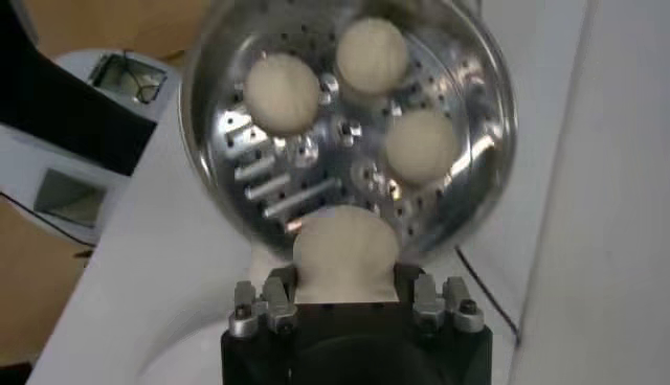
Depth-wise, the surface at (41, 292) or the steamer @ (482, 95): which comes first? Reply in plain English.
Weighing the surface at (41, 292) against the steamer @ (482, 95) for camera distance, the nearer is the steamer @ (482, 95).
